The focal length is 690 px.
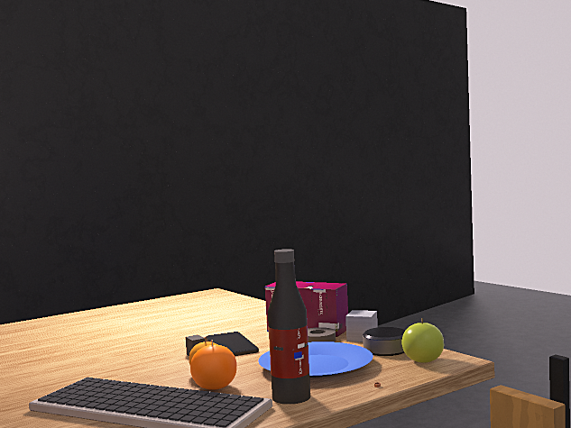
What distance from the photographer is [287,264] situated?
104.8cm

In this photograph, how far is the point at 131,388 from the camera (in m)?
1.109

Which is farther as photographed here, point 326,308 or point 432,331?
point 326,308

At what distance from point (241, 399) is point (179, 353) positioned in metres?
0.356

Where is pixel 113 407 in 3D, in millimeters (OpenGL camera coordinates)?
(-254, -287, -1027)

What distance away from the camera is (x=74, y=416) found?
3.414 feet

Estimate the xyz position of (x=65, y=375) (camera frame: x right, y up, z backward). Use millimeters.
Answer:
(-397, -292, -1257)

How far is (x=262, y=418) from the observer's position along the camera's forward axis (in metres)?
0.998

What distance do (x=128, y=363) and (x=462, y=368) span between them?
61.2 cm

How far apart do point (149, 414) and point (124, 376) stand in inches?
10.22

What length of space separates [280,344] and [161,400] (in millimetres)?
198

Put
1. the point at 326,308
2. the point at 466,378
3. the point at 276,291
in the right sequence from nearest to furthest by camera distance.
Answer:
the point at 276,291 → the point at 466,378 → the point at 326,308

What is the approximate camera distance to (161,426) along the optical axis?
0.971m

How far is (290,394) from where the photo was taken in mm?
1048

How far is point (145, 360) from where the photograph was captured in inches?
52.04

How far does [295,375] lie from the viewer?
1.047 m

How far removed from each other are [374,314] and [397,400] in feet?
1.067

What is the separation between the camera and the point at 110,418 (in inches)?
39.76

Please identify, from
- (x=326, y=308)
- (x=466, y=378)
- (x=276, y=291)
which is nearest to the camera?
(x=276, y=291)

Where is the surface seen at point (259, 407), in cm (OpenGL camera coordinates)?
(-3.8, -28.1, -100.5)

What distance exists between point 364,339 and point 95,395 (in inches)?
19.42

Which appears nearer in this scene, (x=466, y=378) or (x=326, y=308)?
(x=466, y=378)

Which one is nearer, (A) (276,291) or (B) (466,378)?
(A) (276,291)
